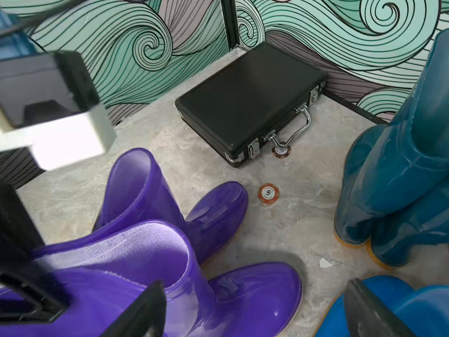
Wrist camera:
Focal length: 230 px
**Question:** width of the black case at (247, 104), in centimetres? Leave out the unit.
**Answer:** 20.5

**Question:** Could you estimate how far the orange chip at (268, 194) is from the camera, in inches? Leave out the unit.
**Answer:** 17.1

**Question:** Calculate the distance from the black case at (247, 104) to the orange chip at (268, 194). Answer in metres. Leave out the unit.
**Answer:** 0.182

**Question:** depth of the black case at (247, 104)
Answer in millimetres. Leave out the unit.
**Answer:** 482

